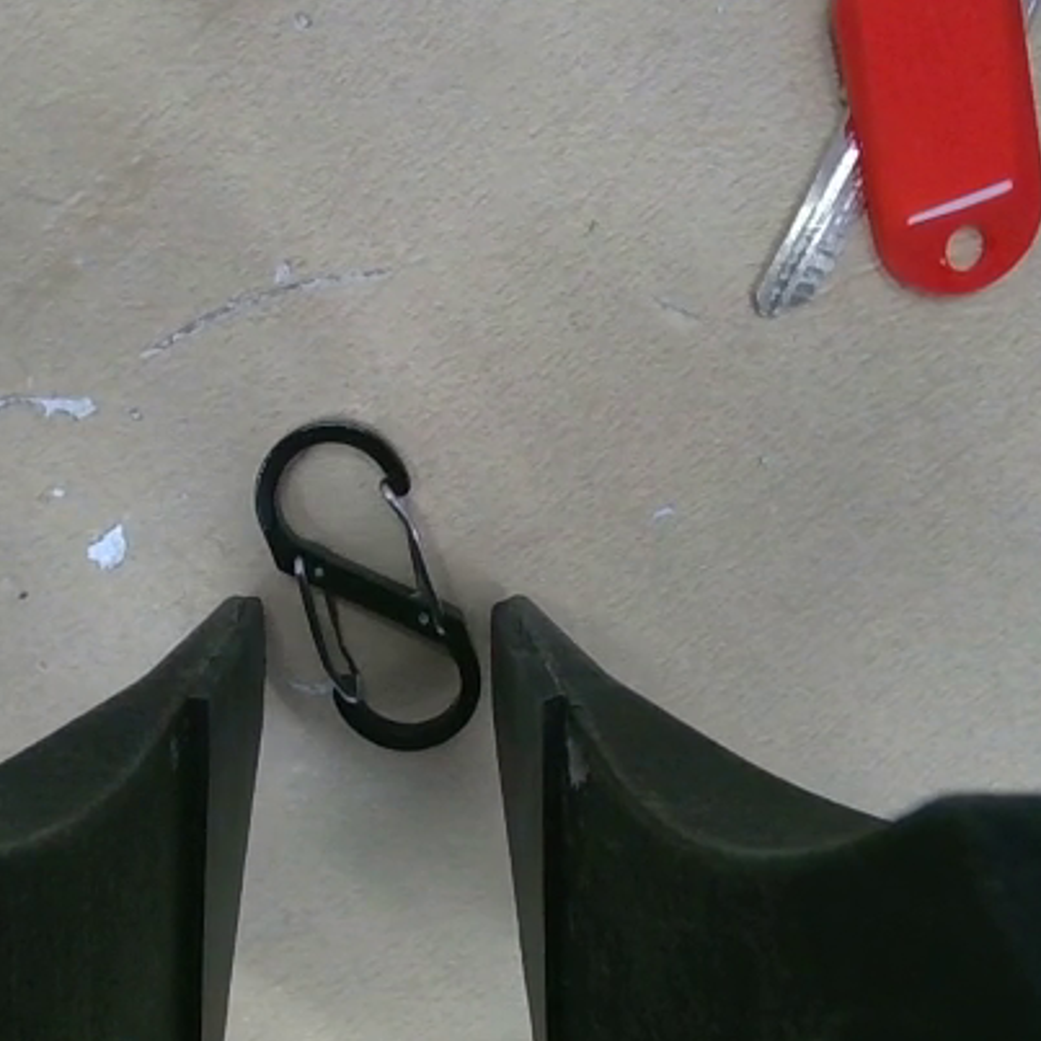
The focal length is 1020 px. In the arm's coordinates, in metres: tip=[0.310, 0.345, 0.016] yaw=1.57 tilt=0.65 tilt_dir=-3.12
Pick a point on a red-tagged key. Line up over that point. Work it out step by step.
Red-tagged key: pixel (936, 99)
Where the gripper would land: (376, 617)
Offset right in the image ≈ 0.071 m
Offset up in the image ≈ 0.071 m
Image right, in the arm's axes = (cos(yaw), sin(yaw)) = (cos(1.57), sin(1.57)) = (0.001, 1.000)
Image up, in the arm's axes = (-sin(yaw), cos(yaw)) = (-1.000, 0.001)
Move = offset right × image right + offset up × image up = 0.071 × (0.001, 1.000) + 0.071 × (-1.000, 0.001) = (-0.071, 0.071) m
Goal = tip + move = (0.310, 0.345) + (-0.071, 0.071) = (0.239, 0.416) m
Length of the move = √((-0.071)² + 0.071²) = 0.100 m
Lined up to begin with (within 0.02 m)? 0.100 ≥ 0.02, so no
